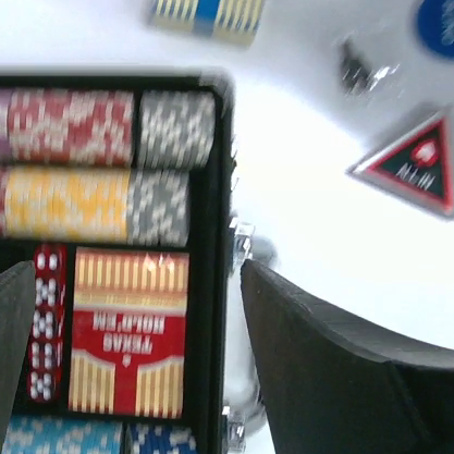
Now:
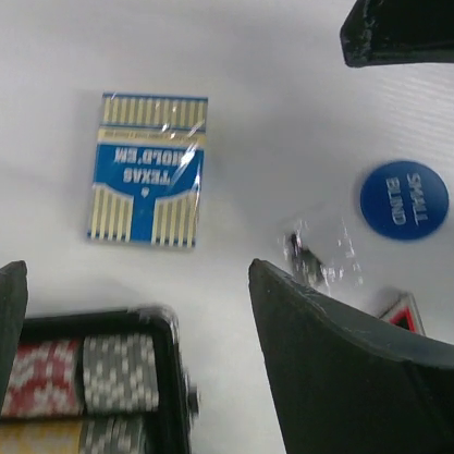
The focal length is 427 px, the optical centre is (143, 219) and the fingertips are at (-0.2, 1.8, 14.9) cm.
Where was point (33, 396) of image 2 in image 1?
[90, 131]
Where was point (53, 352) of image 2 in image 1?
[114, 93]
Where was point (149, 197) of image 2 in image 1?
out of view
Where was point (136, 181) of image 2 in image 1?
out of view
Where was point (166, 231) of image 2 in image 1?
[231, 12]
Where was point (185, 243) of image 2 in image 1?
[247, 27]
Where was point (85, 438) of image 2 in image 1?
[135, 175]
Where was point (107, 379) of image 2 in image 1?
[166, 119]
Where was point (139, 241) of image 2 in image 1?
[204, 19]
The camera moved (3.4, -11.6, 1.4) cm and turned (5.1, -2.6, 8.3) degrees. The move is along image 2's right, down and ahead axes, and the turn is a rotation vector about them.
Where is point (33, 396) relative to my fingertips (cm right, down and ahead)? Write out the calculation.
Match in image 1: (90, 131)
Lens distortion: small
Corrected for the turn = (90, 131) rotated by (-5.1, 2.6, -8.3) degrees = (101, 177)
Shift in y = 177 - 396 = -219 px
Pixels from centre = 177 - 219 = -42 px
Depth = (focal length * move down - pixels from centre * move ahead) / shift = (427 * (-11.6) - (-42) * 1.4) / (-219) = (-4953.2 - (-58.8)) / (-219) = -4894.4 / (-219) = 22.3 cm
Right of the camera = (x - centre x) * depth / focal length = (33 - 143) * 22.3 / 427 = -5.7 cm
Down from the camera = (y - centre y) * depth / focal length = (396 - 219) * 22.3 / 427 = 9.2 cm
From the fingertips = (right, down, depth) - fingertips = (-5.7, 9.2, 22.3) - (-0.2, 1.8, 14.9) = (-5.5, 7.4, 7.4) cm
Between the fingers? no
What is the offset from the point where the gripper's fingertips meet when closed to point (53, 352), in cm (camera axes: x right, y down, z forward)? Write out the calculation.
Match in image 1: (114, 93)
Lens distortion: small
Corrected for the turn = (114, 93) rotated by (-5.1, 2.6, -8.3) degrees = (119, 137)
Shift in y = 137 - 352 = -215 px
Pixels from centre = 137 - 219 = -82 px
Depth = (focal length * move down - pixels from centre * move ahead) / shift = (427 * (-11.6) - (-82) * 1.4) / (-215) = (-4953.2 - (-114.8)) / (-215) = -4838.4 / (-215) = 22.5 cm
Right of the camera = (x - centre x) * depth / focal length = (53 - 143) * 22.5 / 427 = -4.7 cm
Down from the camera = (y - centre y) * depth / focal length = (352 - 219) * 22.5 / 427 = 7.0 cm
From the fingertips = (right, down, depth) - fingertips = (-4.7, 7.0, 22.5) - (-0.2, 1.8, 14.9) = (-4.5, 5.2, 7.6) cm
Between the fingers? no
